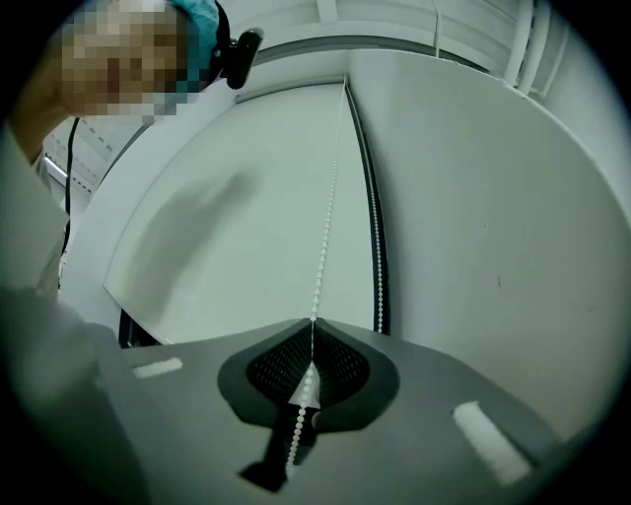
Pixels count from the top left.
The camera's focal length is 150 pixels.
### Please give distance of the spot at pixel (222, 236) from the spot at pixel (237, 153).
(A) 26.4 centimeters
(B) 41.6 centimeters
(A) 26.4 centimeters

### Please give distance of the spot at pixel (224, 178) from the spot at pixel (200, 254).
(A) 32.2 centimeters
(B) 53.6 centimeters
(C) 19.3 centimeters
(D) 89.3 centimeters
(C) 19.3 centimeters

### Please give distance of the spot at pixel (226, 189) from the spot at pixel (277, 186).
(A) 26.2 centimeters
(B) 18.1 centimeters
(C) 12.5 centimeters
(C) 12.5 centimeters

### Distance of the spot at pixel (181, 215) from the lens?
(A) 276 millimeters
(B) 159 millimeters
(A) 276 millimeters

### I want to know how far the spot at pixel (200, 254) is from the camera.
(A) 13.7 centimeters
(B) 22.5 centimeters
(B) 22.5 centimeters

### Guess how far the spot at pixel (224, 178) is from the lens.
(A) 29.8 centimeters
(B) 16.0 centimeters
(A) 29.8 centimeters

